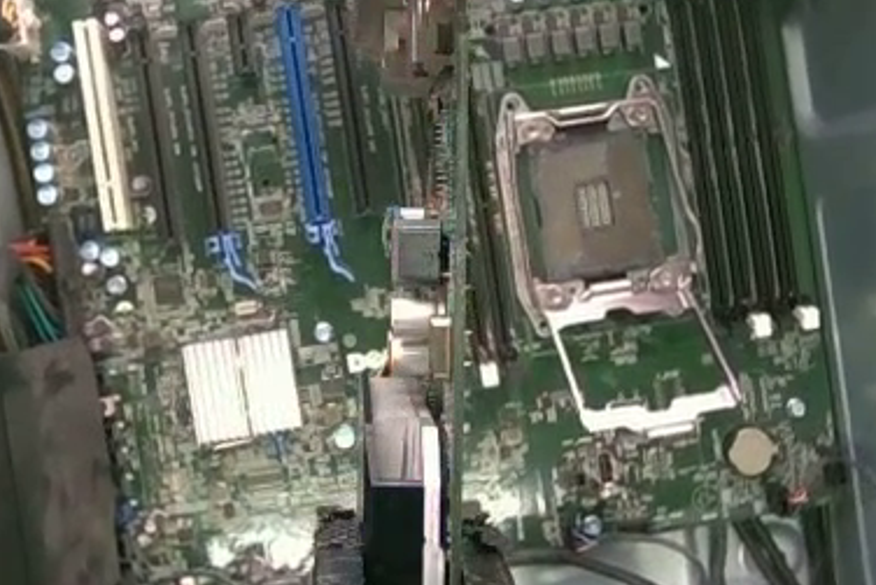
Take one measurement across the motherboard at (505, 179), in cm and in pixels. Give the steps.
Actual size ≈ 31.2 cm
Opposite edges: (56, 264), (791, 126)
Size in pixels = √((791 - 56)² + (264 - 126)²) = 748 px
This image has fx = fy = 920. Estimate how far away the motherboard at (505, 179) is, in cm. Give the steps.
Depth = focal length · actual size / size in pixels = 920 · 31.2 / 748 = 38.4 cm
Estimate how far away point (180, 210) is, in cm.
38.3
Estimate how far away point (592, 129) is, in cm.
38.7
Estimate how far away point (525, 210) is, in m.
0.386
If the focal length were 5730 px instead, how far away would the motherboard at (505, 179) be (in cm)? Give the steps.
Depth = focal length · actual size / size in pixels = 5730 · 31.2 / 748 = 239.0 cm
